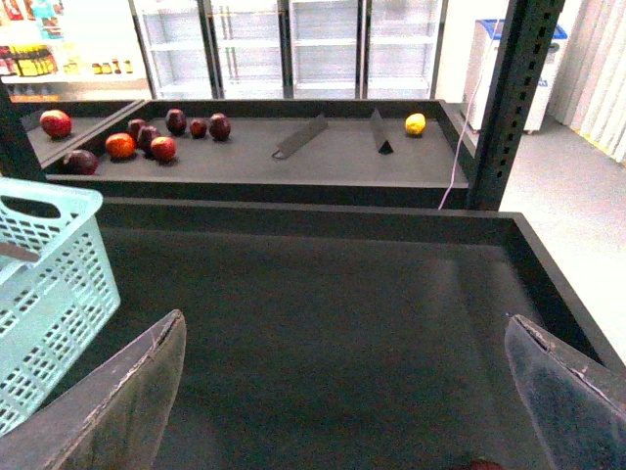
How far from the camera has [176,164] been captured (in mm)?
1212

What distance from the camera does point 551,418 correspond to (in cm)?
8.3

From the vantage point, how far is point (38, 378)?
47.5 cm

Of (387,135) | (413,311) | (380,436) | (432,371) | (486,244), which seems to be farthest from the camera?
(387,135)

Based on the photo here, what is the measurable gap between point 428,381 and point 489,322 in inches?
6.71

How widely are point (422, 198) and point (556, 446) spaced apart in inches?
33.54

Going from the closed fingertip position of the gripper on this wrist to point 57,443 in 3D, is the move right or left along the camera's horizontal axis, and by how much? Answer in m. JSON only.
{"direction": "left", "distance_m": 0.047}

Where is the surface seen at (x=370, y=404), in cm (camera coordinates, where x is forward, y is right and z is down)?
(51.6, 7.6, 21.9)

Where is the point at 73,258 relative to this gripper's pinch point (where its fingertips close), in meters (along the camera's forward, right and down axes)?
(0.392, -0.313, 0.002)

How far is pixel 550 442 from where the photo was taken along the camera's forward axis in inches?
3.31

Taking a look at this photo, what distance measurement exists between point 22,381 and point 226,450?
253mm

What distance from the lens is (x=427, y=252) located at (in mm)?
809

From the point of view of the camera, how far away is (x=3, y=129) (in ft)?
2.831

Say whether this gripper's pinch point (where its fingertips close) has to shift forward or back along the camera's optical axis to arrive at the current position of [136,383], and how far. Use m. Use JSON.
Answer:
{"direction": "back", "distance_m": 0.026}

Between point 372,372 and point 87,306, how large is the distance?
412 millimetres

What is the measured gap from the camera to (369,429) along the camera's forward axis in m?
0.487

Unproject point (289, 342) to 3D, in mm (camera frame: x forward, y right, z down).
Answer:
(610, -38, 160)

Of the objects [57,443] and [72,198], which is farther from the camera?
[72,198]

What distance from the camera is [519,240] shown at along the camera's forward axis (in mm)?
749

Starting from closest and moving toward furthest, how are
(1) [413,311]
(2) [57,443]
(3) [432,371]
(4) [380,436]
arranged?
(2) [57,443], (4) [380,436], (3) [432,371], (1) [413,311]

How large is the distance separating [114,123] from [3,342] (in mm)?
1156

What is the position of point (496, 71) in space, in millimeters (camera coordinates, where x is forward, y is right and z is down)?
(704, 334, -306)

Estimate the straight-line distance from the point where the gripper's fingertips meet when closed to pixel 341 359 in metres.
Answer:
0.505

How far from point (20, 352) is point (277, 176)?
772 millimetres

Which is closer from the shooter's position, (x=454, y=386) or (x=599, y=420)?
(x=599, y=420)

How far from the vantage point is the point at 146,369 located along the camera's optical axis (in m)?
0.078
